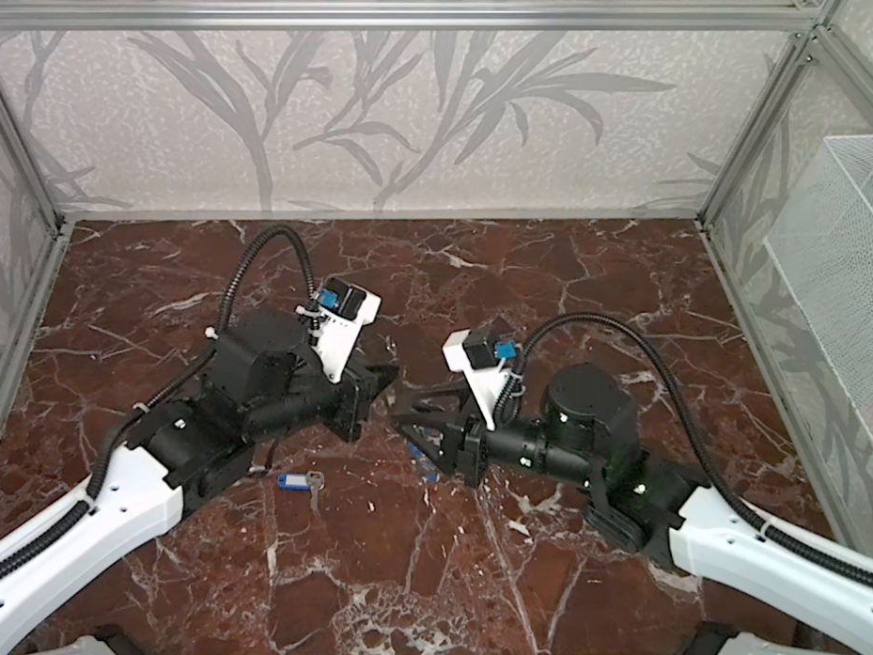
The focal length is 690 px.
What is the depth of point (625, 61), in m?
1.063
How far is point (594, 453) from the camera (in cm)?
59.6
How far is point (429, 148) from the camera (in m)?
1.190
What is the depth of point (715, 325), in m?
1.100
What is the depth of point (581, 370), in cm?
60.6
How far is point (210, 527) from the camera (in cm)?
88.5
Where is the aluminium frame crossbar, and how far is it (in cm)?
(766, 17), 97.3 cm
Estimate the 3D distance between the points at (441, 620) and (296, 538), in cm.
20.0
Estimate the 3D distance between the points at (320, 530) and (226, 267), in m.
0.481
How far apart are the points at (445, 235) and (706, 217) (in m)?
0.486
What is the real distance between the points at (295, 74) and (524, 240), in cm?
48.8
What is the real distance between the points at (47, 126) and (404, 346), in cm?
68.0
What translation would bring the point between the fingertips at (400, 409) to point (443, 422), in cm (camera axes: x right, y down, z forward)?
3.6, 0.0, -6.6
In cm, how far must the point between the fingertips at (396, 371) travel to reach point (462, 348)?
11.8
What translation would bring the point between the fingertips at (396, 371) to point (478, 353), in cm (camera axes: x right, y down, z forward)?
6.9, -3.1, -10.6
